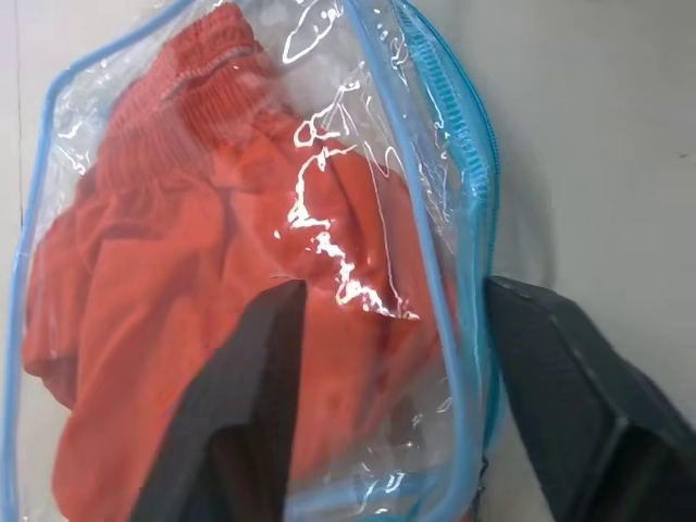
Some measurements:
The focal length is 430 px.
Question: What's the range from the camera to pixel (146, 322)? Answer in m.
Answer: I'd say 0.150 metres.

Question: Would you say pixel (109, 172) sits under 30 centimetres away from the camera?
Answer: Yes

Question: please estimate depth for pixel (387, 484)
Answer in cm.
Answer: It's about 10.9 centimetres away.

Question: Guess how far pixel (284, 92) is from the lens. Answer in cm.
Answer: Estimated at 16.3 centimetres.

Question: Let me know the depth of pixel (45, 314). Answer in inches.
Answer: It's roughly 6.5 inches from the lens.

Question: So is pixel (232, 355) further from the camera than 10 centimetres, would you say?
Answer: No

